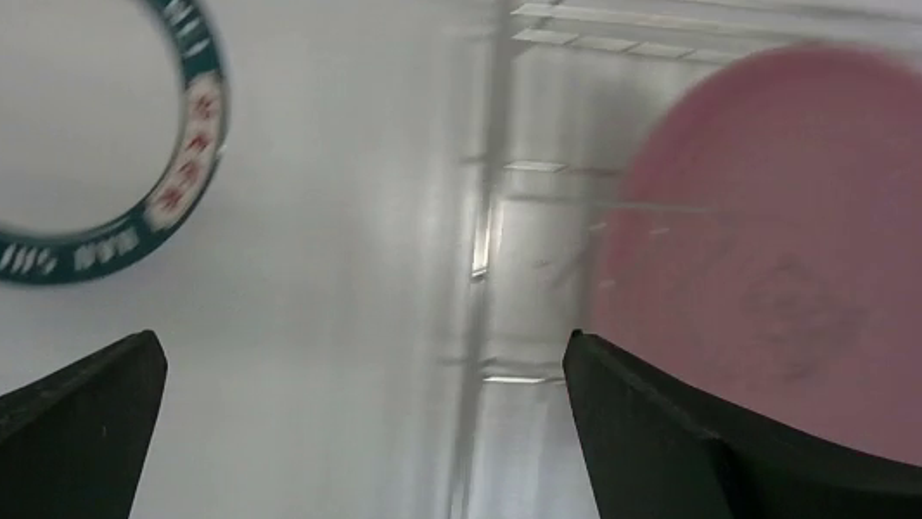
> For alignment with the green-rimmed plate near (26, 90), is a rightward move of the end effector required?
nope
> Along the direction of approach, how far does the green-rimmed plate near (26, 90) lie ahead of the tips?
approximately 19.2 cm
